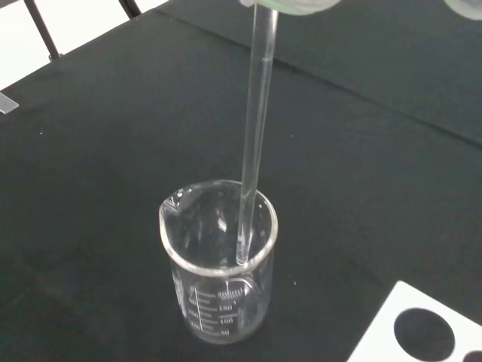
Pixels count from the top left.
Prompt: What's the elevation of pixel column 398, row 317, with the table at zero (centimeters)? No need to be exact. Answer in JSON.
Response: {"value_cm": 8}

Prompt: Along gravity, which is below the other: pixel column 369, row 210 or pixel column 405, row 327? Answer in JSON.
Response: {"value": "pixel column 369, row 210"}

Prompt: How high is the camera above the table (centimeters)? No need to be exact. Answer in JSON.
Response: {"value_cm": 31}

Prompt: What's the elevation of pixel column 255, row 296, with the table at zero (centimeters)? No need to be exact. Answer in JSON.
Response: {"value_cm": 5}

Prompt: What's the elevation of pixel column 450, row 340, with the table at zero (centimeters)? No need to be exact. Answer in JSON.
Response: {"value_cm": 8}

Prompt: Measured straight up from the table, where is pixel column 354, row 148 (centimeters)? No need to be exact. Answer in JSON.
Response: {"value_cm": 0}

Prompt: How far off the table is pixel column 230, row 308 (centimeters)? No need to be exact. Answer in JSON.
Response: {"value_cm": 5}

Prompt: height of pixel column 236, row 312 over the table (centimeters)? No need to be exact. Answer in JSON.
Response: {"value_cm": 4}

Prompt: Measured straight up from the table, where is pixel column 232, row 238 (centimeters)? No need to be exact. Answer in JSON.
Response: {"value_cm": 5}

